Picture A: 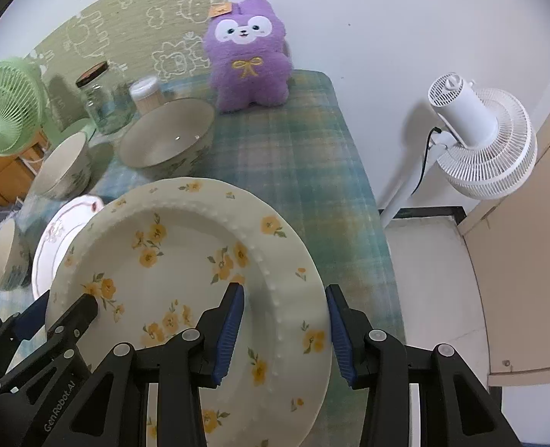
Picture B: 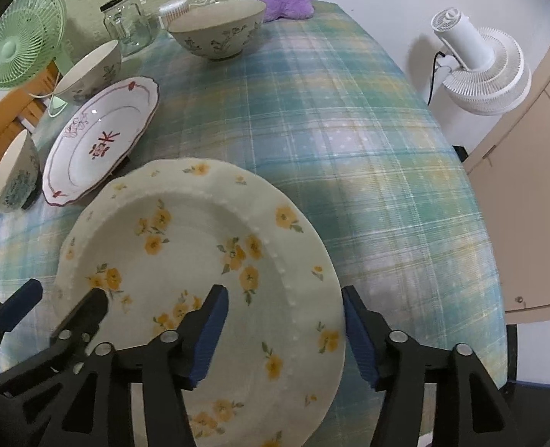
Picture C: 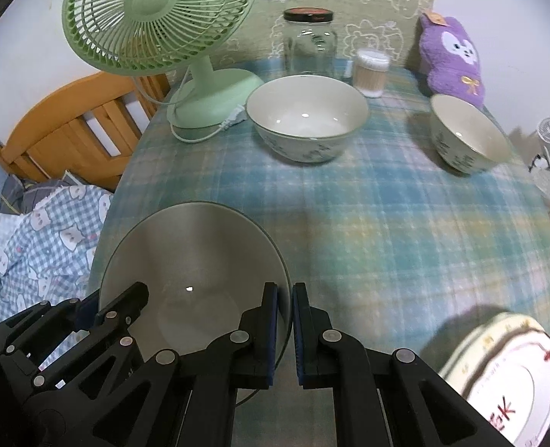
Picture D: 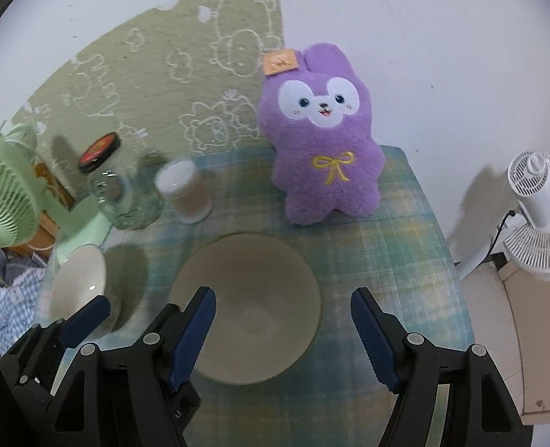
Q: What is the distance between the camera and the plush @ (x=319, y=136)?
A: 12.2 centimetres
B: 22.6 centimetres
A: B
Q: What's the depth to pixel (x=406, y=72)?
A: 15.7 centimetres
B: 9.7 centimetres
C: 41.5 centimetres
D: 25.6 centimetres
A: D
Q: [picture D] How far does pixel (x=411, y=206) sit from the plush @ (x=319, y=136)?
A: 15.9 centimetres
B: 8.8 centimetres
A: A
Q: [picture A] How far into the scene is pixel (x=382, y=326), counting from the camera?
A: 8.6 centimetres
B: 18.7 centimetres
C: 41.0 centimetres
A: B
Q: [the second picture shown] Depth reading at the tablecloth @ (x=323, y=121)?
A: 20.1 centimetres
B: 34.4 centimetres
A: A
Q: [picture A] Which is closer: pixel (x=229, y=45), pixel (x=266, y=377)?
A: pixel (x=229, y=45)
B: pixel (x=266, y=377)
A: B
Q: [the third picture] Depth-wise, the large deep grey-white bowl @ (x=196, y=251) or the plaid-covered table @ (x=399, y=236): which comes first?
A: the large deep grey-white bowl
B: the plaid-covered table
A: A
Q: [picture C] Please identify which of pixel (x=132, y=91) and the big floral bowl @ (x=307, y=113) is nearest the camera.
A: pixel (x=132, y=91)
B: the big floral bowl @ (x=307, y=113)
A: B
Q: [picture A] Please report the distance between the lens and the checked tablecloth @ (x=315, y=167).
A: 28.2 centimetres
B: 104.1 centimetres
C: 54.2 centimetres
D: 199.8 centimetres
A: A
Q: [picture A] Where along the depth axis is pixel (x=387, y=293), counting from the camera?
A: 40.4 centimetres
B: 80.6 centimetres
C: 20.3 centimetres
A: C
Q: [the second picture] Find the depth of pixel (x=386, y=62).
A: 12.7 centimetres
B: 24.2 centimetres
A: B
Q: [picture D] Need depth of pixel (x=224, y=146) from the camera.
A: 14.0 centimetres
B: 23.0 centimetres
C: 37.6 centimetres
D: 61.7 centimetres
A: C
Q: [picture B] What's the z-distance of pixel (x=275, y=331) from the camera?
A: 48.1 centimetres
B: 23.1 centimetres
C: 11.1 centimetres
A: C
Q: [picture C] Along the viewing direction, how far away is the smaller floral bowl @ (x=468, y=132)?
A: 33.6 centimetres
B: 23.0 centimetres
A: B
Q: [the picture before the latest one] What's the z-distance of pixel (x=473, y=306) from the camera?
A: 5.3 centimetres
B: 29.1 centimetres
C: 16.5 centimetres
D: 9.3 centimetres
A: C
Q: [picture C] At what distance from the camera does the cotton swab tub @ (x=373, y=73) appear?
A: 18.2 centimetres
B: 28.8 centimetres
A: B
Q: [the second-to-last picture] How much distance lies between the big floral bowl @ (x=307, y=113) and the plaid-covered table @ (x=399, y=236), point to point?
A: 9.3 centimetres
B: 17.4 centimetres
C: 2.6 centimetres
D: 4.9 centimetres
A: B
